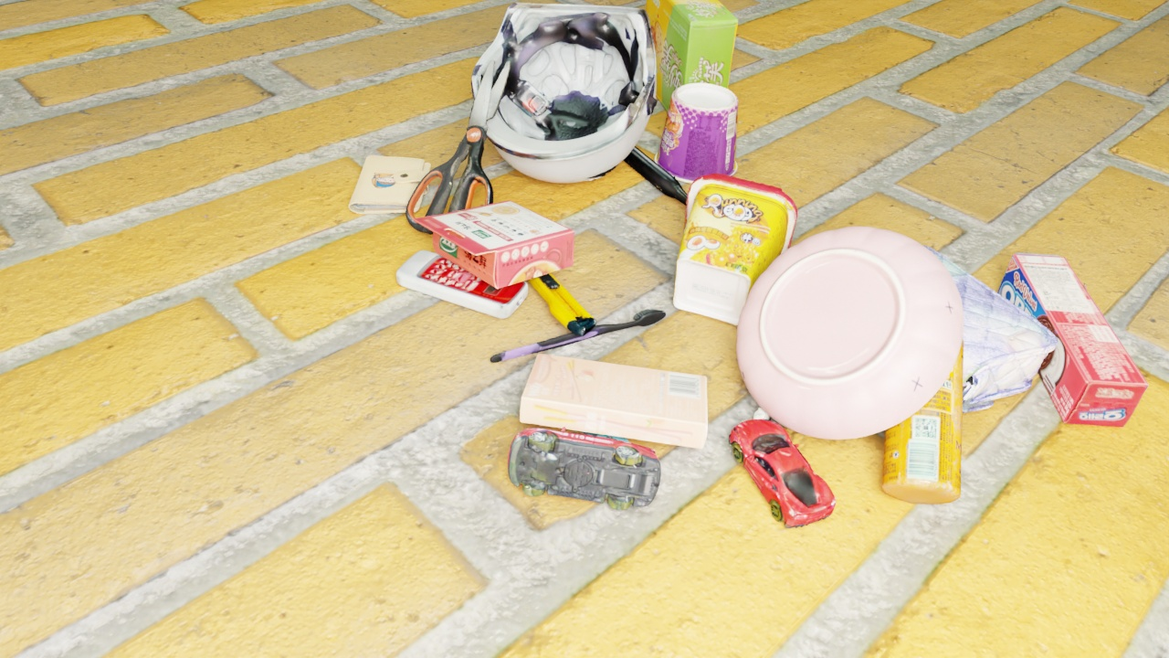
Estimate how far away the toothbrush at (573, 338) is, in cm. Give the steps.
Edges: (491, 356), (665, 313)
Physical size parallel to the image plane ≈ 17.5 cm
Apparent size = √((665 − 491)² + (356 − 313)²) = 179 px
Focal length ≈ 840 px
Depth = focal length × physical size / apparent size = 840 × 17.5 / 179 = 82.1 cm
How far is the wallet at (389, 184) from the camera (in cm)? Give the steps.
Edges: (349, 209), (430, 164)
Physical size parallel to the image plane ≈ 11.2 cm
Apparent size = √((430 − 349)² + (209 − 164)²) = 93 px
Depth = focal length × physical size / apparent size = 840 × 11.2 / 93 = 101.2 cm
